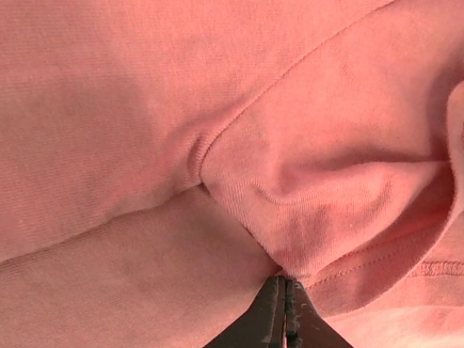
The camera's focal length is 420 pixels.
the pink cloth @ (x=168, y=141) L/R = left
viewer distance to the pink cloth @ (x=168, y=141) (m) = 0.11
